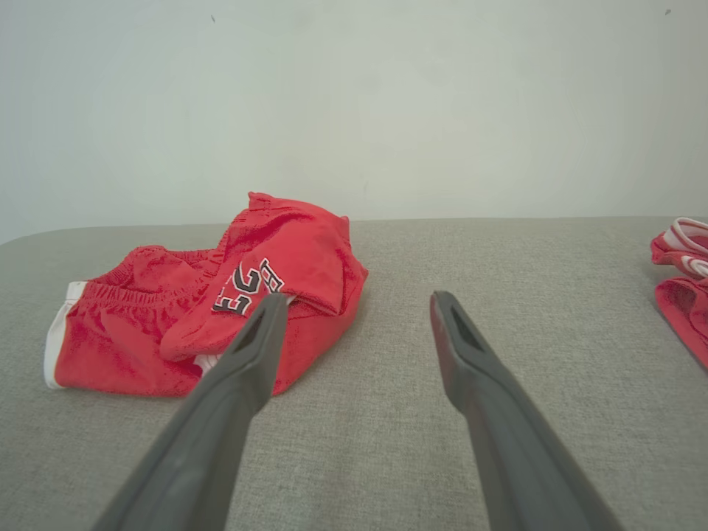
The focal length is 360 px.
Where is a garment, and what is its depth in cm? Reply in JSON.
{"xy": [149, 321], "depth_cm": 24.5}
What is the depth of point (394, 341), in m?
0.240
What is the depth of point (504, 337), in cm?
23.6
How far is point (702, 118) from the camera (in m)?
0.453
